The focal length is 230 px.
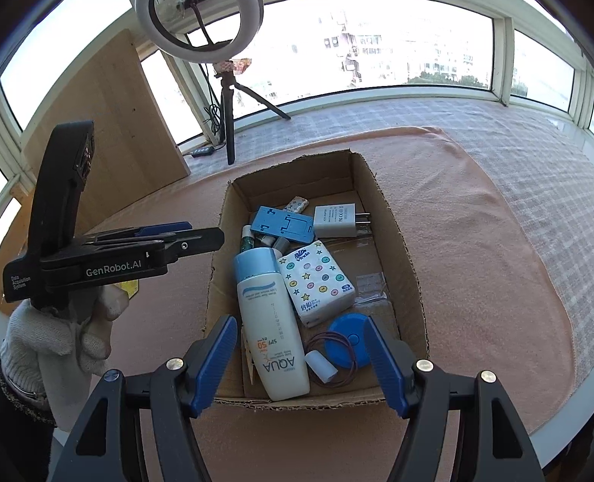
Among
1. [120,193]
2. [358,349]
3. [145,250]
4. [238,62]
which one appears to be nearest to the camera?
[145,250]

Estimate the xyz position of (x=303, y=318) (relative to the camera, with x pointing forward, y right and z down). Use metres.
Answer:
(0.194, 0.005, 0.066)

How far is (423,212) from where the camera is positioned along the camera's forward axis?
265 millimetres

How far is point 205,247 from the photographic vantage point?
16.5cm

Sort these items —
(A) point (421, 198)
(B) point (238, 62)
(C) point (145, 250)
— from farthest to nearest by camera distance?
1. (B) point (238, 62)
2. (A) point (421, 198)
3. (C) point (145, 250)

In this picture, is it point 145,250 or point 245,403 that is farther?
point 245,403

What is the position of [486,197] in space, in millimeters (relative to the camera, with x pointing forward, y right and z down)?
(251, 270, -69)

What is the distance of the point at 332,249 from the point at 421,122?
37.8cm

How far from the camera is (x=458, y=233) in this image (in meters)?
0.236

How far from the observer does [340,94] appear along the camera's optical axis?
20.27 inches

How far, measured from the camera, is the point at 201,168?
0.481m

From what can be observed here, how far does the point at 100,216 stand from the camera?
0.512 m

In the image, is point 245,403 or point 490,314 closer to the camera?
point 245,403

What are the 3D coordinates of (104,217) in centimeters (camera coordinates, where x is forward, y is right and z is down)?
(51.7, -56.6, -8.2)

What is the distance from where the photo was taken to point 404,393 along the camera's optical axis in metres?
0.059

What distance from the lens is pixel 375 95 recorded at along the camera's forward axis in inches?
19.47

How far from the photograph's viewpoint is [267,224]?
0.280m

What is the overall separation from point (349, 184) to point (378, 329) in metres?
0.242

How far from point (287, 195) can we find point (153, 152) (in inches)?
14.12

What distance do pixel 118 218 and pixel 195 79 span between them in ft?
1.310

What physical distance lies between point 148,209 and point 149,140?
15.8 cm

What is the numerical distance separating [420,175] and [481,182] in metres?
0.105

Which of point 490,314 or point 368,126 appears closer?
point 490,314
